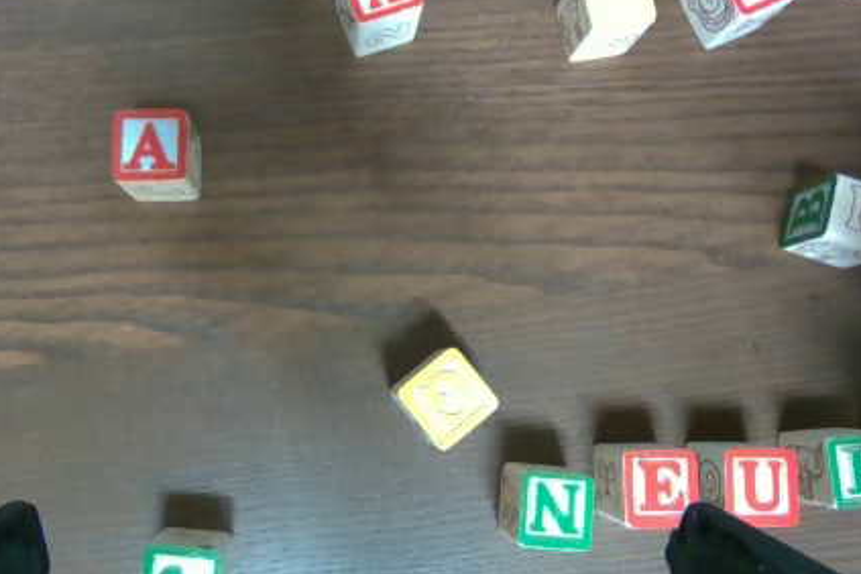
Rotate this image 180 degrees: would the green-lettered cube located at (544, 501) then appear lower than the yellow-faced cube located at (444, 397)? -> no
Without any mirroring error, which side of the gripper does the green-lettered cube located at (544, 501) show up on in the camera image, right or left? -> right
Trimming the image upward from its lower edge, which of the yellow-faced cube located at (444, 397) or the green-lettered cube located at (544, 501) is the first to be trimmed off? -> the green-lettered cube
